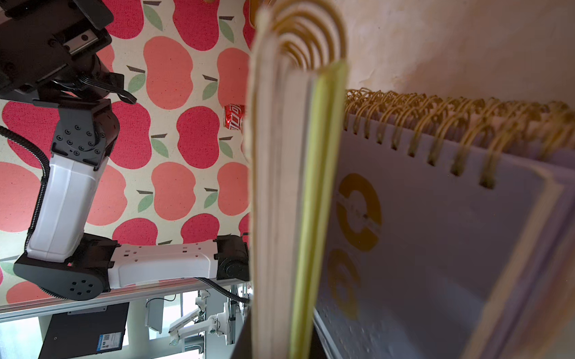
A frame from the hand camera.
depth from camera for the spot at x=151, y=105 Around 26.2 inches.
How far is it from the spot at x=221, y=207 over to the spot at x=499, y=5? My estimate is 31.6 inches.
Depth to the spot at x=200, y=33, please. It's about 26.6 inches away.
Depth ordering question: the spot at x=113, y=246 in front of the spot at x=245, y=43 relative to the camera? yes
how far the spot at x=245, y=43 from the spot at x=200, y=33 Just about 5.3 inches.
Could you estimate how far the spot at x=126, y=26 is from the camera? It's roughly 23.8 inches from the lens.
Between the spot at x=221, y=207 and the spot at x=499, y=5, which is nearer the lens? The spot at x=499, y=5 is closer.
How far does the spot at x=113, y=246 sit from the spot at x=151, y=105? It comes to 16.3 inches.
